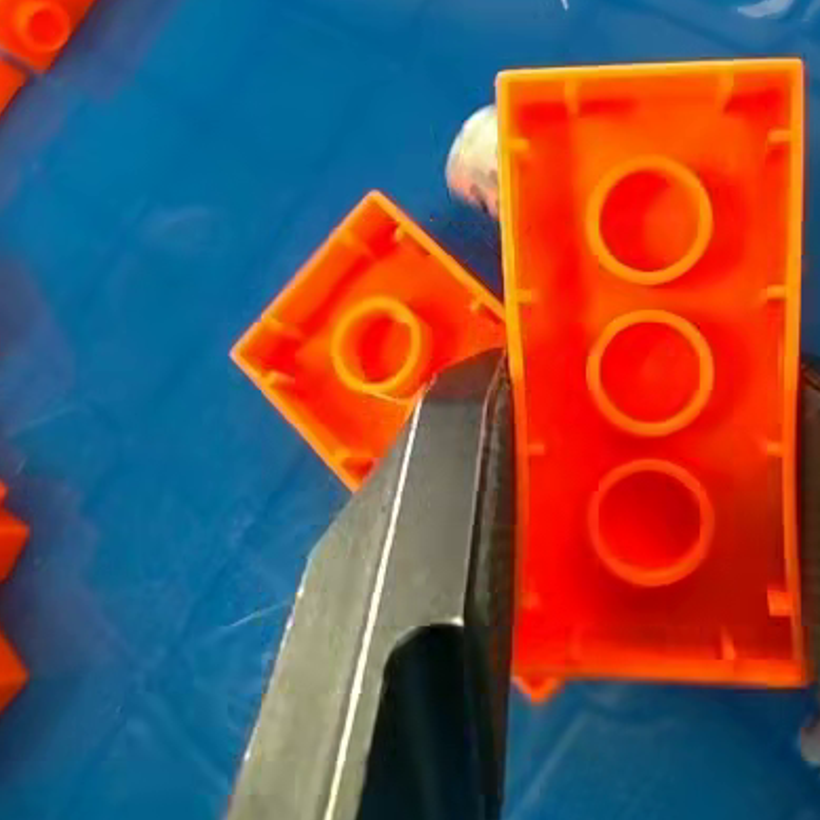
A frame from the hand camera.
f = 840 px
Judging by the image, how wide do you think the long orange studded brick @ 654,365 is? Around 3.0 cm.
